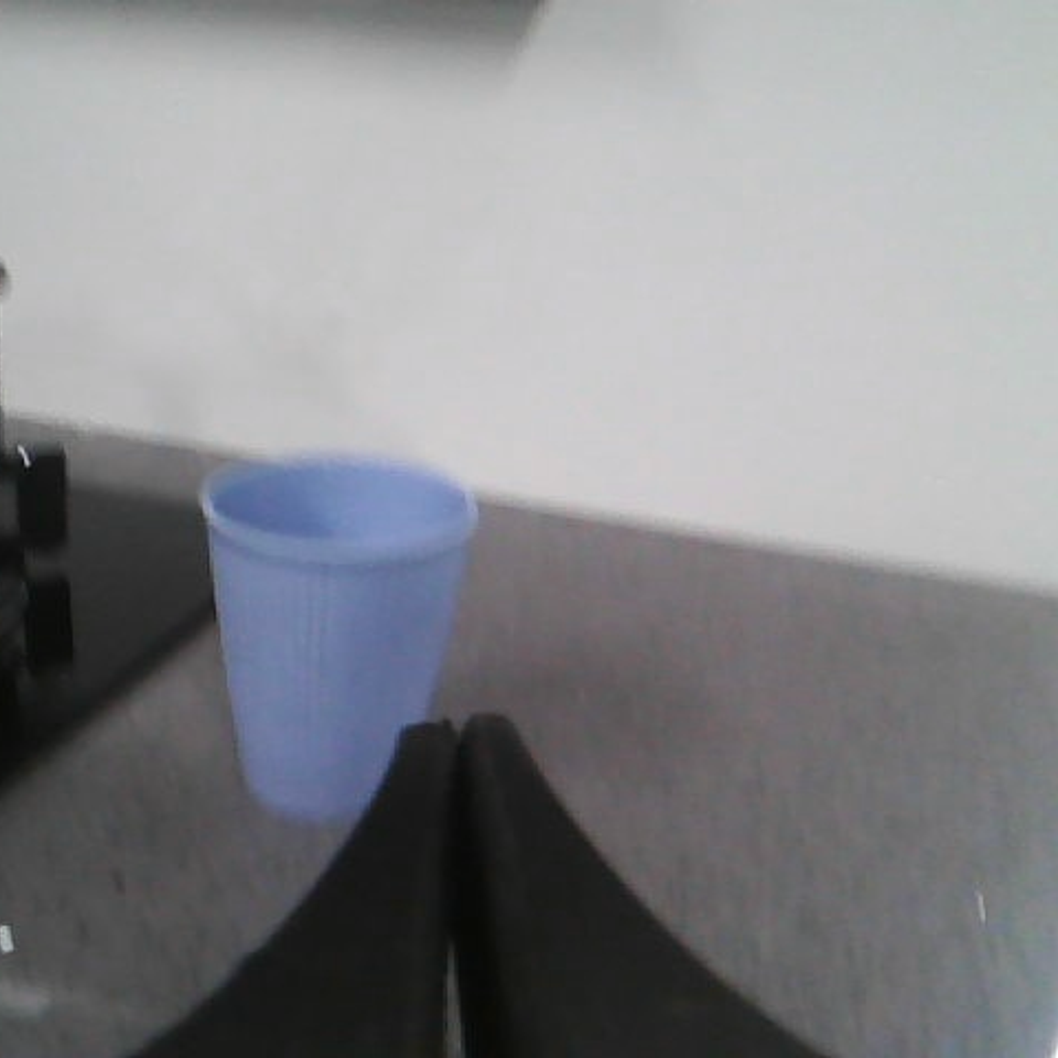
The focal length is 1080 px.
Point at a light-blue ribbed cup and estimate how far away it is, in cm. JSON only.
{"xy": [331, 574], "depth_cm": 29.4}
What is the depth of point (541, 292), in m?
0.581
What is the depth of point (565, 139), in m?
0.551
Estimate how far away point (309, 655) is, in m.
0.310
